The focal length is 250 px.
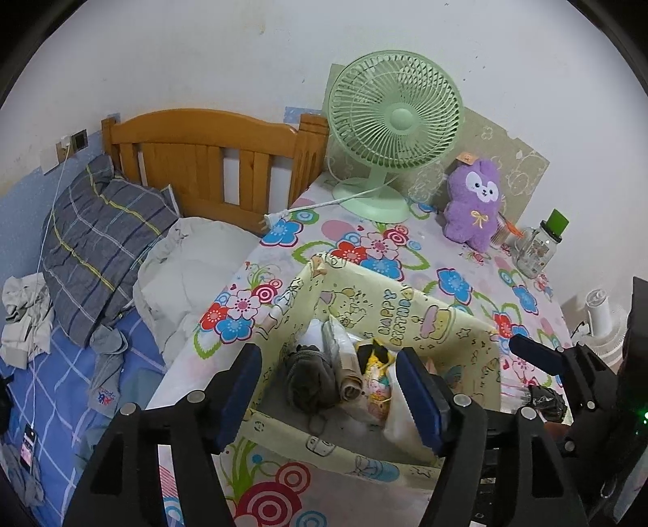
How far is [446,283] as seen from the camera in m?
0.39

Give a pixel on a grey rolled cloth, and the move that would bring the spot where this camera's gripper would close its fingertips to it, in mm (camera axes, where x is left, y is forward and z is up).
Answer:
[308, 377], offset (14, 54, -39)

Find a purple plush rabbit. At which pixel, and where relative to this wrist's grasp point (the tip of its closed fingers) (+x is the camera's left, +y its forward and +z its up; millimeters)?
[474,207], offset (-317, 319, 198)

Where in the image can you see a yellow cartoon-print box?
(442,320)

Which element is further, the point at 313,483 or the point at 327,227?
the point at 327,227

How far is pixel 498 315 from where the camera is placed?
36.2cm

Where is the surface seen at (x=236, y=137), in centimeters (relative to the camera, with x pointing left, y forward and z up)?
(24.2, 55.6, 39.3)

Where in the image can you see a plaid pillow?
[101, 243]

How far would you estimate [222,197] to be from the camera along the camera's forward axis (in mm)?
719

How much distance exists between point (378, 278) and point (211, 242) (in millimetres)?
378

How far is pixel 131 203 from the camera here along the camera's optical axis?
1.888 ft

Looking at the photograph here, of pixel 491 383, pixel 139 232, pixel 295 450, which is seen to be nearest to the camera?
pixel 295 450

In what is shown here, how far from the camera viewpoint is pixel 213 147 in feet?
1.94

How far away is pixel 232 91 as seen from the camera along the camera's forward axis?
19.07 inches

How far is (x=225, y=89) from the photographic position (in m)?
0.48

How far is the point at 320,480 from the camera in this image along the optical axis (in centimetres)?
17.2

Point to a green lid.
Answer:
(557, 221)

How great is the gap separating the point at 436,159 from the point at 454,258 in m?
0.20

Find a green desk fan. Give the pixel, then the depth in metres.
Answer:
[395, 118], 0.292 metres

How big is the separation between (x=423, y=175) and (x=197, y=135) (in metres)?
0.65

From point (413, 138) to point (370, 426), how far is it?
1.257 feet

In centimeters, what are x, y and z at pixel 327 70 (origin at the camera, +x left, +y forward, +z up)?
(0.0, 41.7, 48.9)

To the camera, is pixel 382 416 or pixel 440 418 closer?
pixel 440 418
